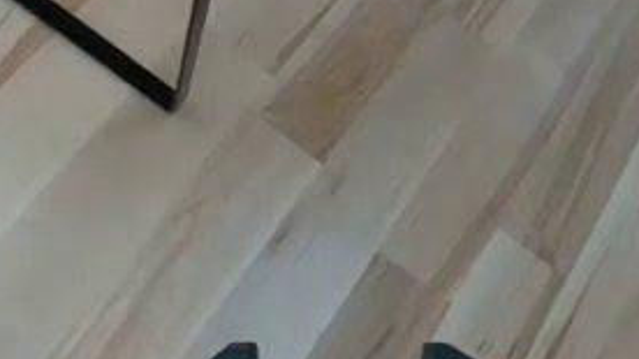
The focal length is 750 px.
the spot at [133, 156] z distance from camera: 13.2 inches
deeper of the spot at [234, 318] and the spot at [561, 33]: the spot at [561, 33]
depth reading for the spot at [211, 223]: 13.2 inches
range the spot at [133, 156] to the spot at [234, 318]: 3.4 inches
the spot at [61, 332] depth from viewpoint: 11.8 inches
